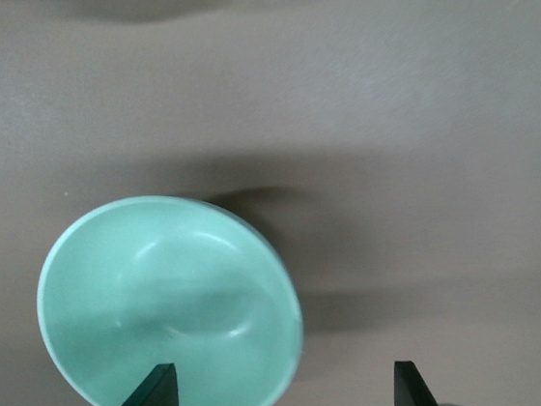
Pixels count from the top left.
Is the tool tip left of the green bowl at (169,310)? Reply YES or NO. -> NO
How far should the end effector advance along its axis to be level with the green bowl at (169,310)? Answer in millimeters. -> 79
